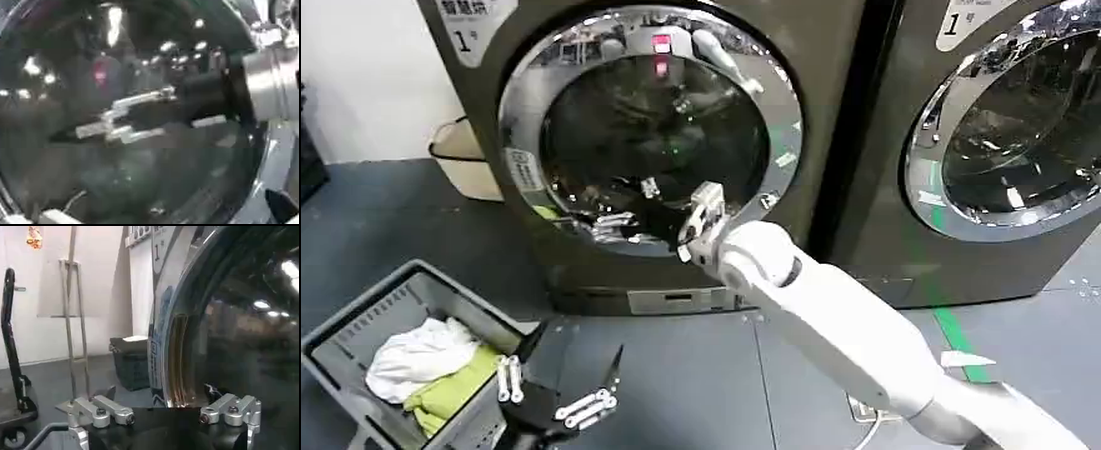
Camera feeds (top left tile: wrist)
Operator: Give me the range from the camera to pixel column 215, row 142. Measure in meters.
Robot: I'd say 0.62 meters.
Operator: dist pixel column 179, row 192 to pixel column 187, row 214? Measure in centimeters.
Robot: Around 3 centimeters.
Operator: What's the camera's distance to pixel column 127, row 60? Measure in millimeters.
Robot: 605 millimeters or so.
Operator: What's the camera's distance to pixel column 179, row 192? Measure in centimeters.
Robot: 61 centimeters from the camera.
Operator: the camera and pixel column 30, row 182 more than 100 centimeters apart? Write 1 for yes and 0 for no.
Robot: 0
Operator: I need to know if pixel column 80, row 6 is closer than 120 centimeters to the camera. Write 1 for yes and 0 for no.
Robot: 1
